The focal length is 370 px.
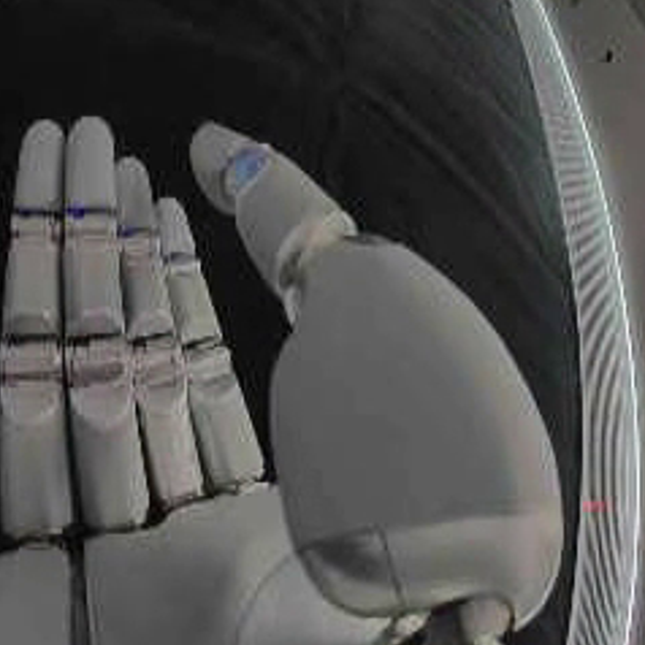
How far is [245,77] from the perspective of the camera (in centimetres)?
77.5

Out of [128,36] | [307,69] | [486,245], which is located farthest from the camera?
[486,245]

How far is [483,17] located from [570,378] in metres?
1.53

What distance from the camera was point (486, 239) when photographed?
3.984 feet

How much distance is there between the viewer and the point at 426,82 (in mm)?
1175

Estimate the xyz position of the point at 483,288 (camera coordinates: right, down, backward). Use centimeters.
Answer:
(53.4, -8.1, -115.9)

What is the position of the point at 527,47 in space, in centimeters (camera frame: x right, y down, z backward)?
(138.7, -137.7, -193.8)

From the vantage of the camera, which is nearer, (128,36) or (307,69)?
(128,36)

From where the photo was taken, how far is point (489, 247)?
47.92 inches

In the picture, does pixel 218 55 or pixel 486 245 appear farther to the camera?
pixel 486 245

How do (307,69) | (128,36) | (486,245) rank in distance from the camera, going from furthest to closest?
1. (486,245)
2. (307,69)
3. (128,36)

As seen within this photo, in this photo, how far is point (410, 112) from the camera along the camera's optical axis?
1.09 m

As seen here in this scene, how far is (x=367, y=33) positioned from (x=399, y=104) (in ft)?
0.73

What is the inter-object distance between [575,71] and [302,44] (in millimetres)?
1871

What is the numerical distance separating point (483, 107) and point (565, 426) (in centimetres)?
114.0

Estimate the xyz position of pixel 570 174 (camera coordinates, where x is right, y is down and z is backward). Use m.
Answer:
(1.361, -0.596, -1.690)

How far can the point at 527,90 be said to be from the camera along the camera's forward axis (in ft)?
5.72

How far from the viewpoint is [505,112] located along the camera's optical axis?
4.933ft

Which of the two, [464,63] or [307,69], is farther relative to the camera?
[464,63]

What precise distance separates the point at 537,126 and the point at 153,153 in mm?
1964

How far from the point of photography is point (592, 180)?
5.329 ft

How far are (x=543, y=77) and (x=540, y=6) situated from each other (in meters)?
0.53

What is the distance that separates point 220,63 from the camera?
74.5 cm
